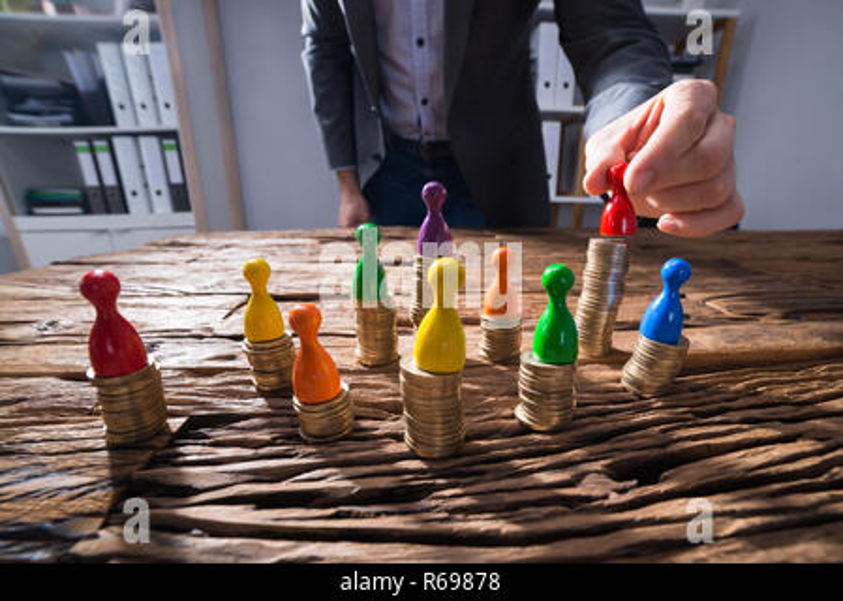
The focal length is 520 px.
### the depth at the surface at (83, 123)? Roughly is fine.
1.9 m

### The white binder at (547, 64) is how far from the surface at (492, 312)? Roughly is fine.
1.6 m

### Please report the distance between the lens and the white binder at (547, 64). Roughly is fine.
1.9 m

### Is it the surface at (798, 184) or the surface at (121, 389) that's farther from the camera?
the surface at (798, 184)

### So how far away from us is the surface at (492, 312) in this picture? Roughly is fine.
0.5 m

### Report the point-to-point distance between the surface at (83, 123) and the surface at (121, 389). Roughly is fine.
2.0 m

